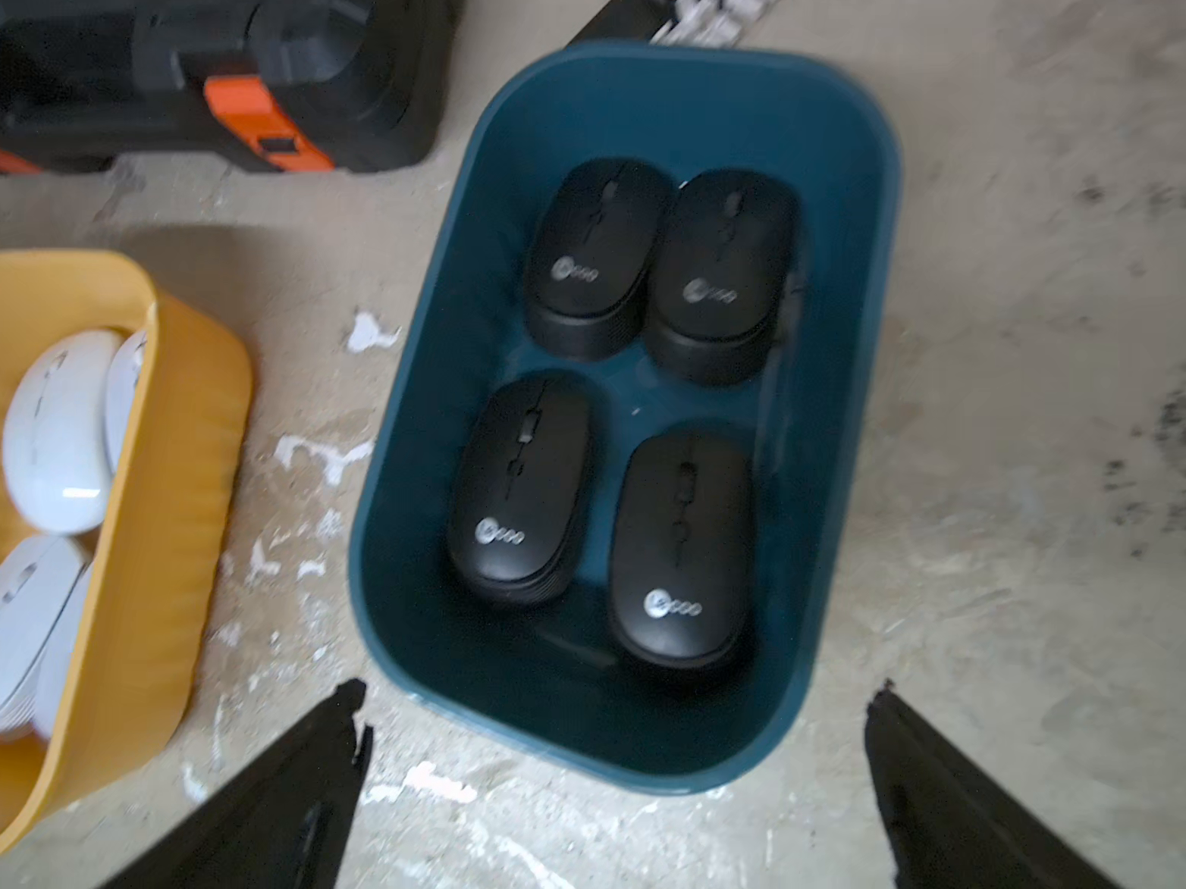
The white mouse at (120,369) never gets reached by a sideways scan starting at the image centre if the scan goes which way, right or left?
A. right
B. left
A. right
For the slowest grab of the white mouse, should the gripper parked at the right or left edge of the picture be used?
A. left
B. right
B. right
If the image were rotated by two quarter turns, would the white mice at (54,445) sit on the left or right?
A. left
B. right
B. right
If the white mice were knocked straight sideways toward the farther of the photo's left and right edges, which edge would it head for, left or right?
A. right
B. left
A. right
